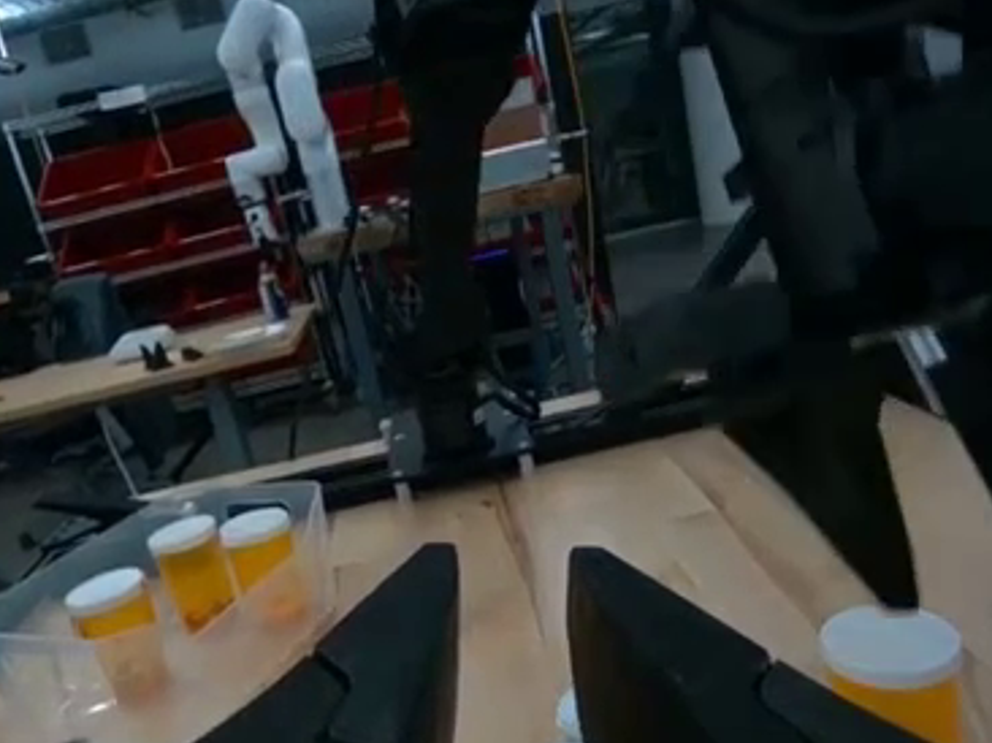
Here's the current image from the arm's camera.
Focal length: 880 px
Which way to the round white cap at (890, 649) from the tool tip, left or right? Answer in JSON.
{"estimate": "right"}
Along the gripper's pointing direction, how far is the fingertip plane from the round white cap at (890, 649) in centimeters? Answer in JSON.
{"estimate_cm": 16.6}
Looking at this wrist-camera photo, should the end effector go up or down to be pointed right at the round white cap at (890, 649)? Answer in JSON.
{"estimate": "down"}
